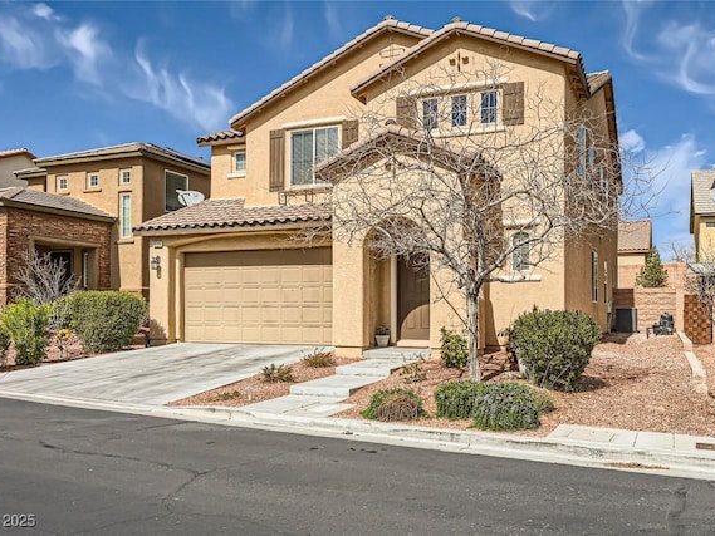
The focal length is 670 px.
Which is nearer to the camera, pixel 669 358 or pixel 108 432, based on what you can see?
pixel 108 432

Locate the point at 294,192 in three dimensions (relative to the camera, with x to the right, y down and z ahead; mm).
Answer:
(-1773, -2131, 18871)

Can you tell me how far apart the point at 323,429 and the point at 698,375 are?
701cm

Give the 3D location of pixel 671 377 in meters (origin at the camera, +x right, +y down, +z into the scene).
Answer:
(5.76, 2.00, 12.15)

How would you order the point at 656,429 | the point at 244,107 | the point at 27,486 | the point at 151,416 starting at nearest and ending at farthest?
the point at 27,486 < the point at 656,429 < the point at 151,416 < the point at 244,107

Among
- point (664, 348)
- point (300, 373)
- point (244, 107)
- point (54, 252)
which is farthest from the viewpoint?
point (54, 252)

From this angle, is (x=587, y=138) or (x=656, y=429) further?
(x=587, y=138)

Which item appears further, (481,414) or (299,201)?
(299,201)

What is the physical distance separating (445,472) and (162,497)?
2.95 metres

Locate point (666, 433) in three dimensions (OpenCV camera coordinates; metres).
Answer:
(4.05, 2.17, 8.67)

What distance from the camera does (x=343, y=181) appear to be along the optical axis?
1501cm

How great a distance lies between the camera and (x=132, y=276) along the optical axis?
2643cm

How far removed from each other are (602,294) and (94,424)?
1625 centimetres

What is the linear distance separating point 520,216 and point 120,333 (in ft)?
37.2

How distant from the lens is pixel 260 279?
18.6m

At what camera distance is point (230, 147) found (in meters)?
21.6

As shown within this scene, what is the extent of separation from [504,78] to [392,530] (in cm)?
1269

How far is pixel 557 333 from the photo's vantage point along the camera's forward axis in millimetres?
10783

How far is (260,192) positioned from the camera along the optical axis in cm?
1964

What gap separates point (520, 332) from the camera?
11.3 meters

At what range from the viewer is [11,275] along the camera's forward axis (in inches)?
885

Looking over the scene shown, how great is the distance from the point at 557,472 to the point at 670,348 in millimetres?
10770

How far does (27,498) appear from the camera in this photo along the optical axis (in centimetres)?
627
